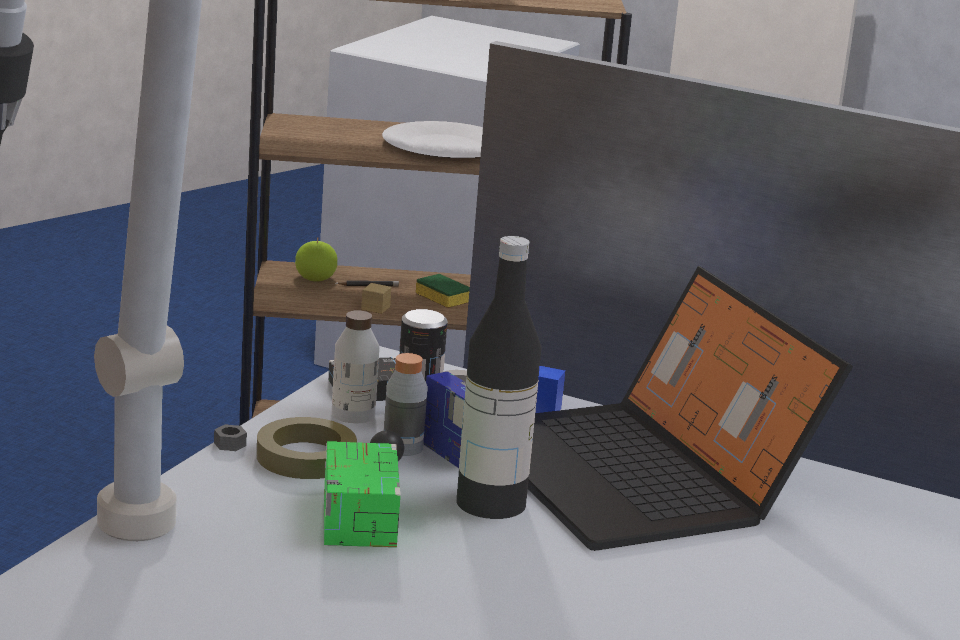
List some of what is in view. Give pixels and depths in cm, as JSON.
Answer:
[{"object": "bottle", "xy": [407, 402], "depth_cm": 212.3}]

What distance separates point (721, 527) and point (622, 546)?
0.394 feet

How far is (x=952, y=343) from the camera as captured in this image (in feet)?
7.98

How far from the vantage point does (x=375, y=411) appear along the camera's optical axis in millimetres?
2255

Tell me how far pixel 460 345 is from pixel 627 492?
95.05 inches

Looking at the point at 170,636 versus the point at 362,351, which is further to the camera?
the point at 362,351

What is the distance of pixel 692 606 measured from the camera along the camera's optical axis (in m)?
1.88

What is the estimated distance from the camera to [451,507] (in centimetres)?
203.7

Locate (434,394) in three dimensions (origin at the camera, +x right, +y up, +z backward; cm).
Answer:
(-5.1, -8.4, -214.4)

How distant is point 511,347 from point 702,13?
3493mm

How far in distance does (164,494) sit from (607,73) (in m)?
0.93

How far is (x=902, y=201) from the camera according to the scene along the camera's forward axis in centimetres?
240.7

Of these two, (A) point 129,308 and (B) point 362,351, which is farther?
(B) point 362,351

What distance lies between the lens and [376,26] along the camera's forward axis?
6265 mm

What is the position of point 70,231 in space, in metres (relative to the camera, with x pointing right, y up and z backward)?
(-1.181, 0.255, -5.462)

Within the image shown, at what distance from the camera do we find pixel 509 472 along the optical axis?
2.00 metres

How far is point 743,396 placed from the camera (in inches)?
84.08

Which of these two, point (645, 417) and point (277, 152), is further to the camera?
point (277, 152)
